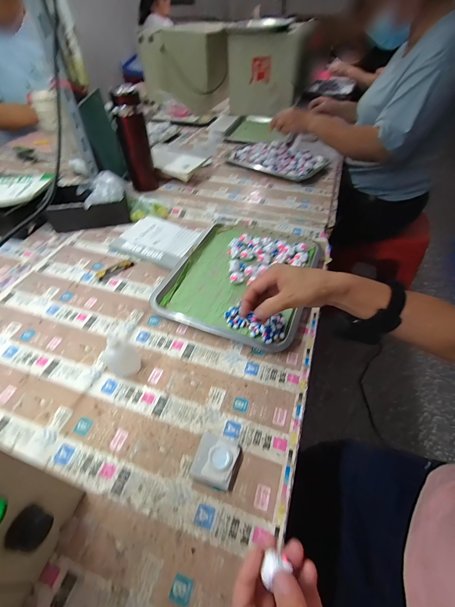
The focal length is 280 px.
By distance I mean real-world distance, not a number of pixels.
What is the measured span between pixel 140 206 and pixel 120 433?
529 millimetres

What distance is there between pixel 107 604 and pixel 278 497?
0.190 meters

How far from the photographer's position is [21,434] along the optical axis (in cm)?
36.0

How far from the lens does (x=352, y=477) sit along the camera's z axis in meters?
0.447

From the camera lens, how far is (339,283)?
14.43 inches

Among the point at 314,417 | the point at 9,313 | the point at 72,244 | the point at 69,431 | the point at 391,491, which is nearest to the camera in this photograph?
the point at 69,431

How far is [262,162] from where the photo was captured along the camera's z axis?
813 millimetres

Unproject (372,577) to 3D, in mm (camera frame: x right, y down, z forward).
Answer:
(186, 352, 360)

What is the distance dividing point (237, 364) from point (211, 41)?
4.086 ft

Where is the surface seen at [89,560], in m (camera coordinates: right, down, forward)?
(-0.140, 0.261, 0.284)

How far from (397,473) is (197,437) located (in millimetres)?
325

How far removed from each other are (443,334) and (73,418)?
50.5cm

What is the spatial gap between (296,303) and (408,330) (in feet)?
0.519

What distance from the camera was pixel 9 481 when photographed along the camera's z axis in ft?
0.705

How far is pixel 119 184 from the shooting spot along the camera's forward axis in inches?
25.89

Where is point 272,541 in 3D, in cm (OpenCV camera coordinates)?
(3.9, 20.7, 24.4)

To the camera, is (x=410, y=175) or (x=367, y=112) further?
(x=410, y=175)

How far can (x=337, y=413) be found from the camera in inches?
40.55

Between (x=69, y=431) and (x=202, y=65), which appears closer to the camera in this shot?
(x=69, y=431)

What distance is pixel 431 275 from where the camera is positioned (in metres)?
1.422

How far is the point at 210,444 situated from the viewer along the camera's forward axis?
347 millimetres

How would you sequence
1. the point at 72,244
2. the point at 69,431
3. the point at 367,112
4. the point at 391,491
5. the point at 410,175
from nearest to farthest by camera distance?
the point at 69,431
the point at 391,491
the point at 72,244
the point at 367,112
the point at 410,175
